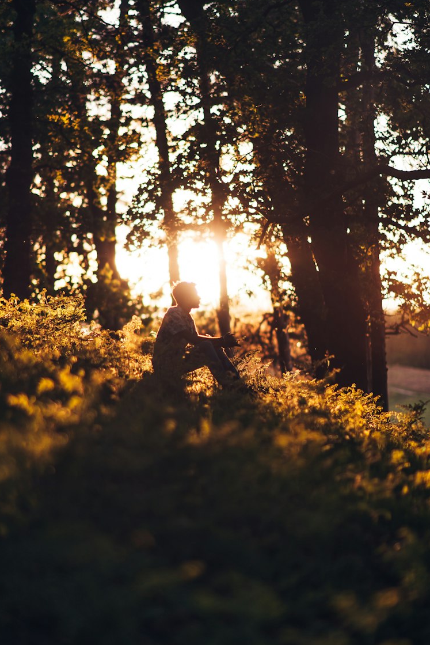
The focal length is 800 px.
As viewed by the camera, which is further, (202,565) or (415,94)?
(415,94)

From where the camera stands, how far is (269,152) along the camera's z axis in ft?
56.3

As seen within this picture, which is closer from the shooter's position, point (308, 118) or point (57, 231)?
point (308, 118)

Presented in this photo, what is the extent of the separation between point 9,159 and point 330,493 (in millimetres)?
21529

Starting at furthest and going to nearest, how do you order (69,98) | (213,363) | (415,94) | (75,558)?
(69,98)
(415,94)
(213,363)
(75,558)

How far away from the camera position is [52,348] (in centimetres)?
986

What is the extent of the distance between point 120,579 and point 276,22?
18136mm

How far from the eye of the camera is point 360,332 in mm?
16661

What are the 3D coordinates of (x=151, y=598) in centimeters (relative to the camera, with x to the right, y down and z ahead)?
(-34, 146, 424)

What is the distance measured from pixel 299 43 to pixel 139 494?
1381cm

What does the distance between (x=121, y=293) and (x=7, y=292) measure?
24.9 ft

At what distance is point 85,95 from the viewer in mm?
22226

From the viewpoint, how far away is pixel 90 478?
5238 mm

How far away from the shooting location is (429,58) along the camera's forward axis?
15.3 meters

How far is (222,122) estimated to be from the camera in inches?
684

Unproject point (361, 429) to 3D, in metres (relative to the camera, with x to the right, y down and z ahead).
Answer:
(1.71, 1.24, 9.39)

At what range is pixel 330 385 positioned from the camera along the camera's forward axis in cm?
1283

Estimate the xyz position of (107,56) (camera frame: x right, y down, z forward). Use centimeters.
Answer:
(-262, -651, 1960)

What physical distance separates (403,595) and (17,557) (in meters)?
2.31

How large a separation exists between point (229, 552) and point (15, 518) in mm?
1261

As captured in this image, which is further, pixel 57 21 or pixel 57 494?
pixel 57 21

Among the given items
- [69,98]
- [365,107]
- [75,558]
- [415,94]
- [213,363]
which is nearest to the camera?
[75,558]

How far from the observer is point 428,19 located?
51.7ft
